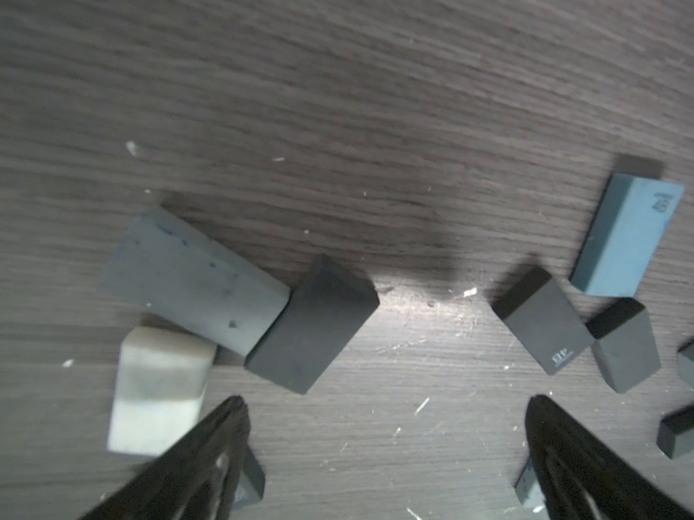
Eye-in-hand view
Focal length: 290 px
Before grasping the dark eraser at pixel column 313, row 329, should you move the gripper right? no
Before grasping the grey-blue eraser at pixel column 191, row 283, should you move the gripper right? no
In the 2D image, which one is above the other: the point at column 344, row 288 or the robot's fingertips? In the 2D image, the point at column 344, row 288 is above the robot's fingertips.
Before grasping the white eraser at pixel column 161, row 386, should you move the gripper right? no
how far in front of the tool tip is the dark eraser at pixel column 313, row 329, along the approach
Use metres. About 0.013m, forward only.
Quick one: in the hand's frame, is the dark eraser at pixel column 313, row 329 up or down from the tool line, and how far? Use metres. Move 0.022m up.
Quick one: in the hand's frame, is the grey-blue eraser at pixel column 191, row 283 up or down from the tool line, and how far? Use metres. It's 0.043m up in the gripper's frame.
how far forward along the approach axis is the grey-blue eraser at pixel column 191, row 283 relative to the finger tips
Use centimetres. Estimated 0.7cm.
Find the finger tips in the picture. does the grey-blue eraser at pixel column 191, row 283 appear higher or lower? The grey-blue eraser at pixel column 191, row 283 is higher in the picture.
